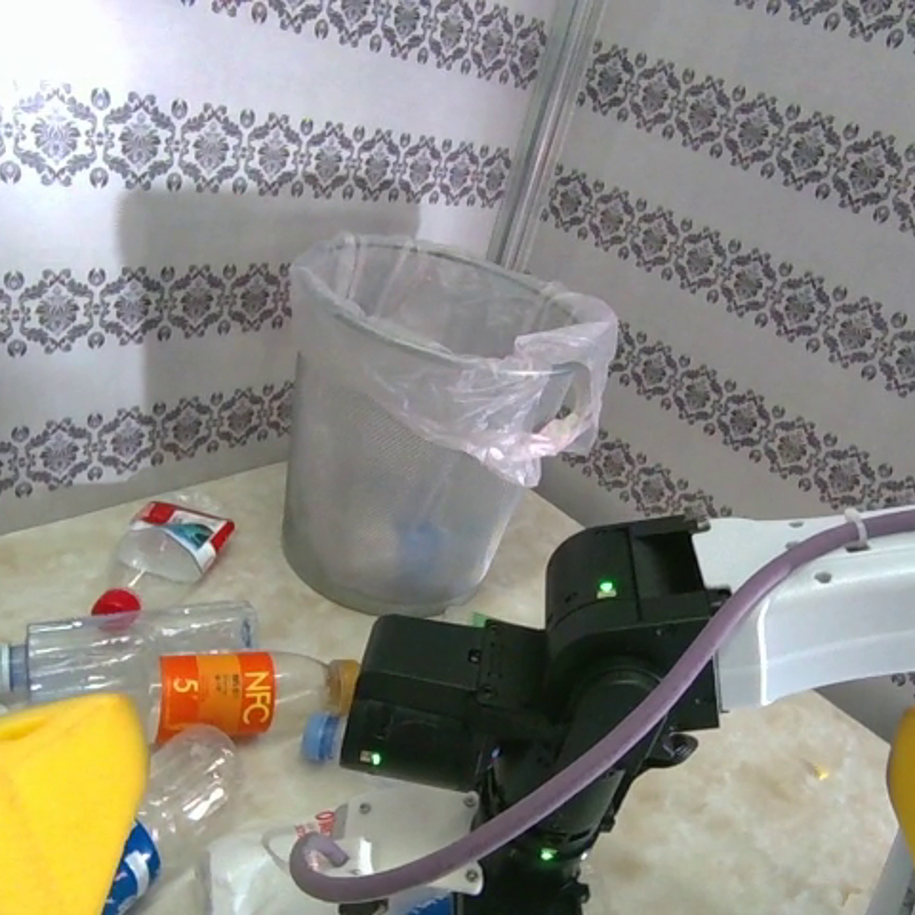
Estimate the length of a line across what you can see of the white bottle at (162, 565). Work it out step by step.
Actual span: about 7.1 cm
Edge pixels: (120, 537), (191, 585)
Span in the image = sqrt((191 - 120)^2 + (585 - 537)^2) = 86 px
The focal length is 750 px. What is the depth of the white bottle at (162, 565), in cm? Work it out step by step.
Depth = focal length * actual span / span in the image = 750 * 7.1 / 86 = 61.9 cm
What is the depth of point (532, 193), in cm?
89.3
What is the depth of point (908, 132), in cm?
65.8
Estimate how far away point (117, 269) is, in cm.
60.4
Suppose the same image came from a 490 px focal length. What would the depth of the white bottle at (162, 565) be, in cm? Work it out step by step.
Depth = focal length * actual span / span in the image = 490 * 7.1 / 86 = 40.5 cm
